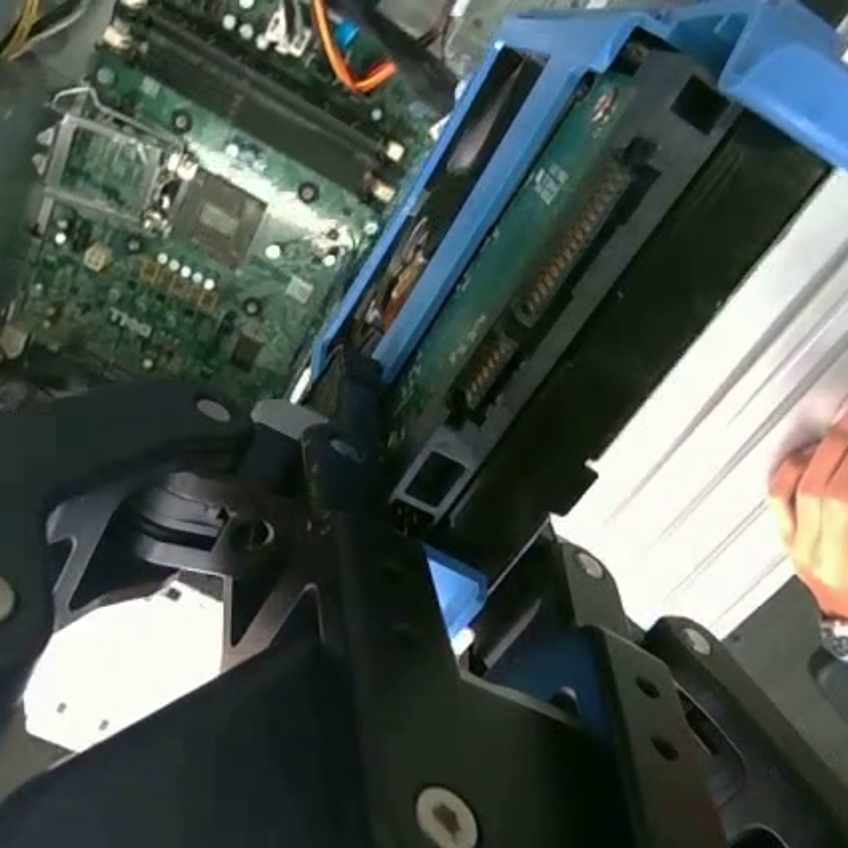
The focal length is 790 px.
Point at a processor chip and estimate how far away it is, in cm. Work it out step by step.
Pixel: (218, 218)
Edge pixels: (180, 199), (252, 235)
Apparent span = sqrt((252 - 180)**2 + (235 - 199)**2) = 80 px
Real span ~ 4.3 cm
Distance from the camera = focal length * real span / apparent span = 790 * 4.3 / 80 = 42.5 cm
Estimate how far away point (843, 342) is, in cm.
46.4
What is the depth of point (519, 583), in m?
0.131
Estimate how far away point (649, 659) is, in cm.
10.4
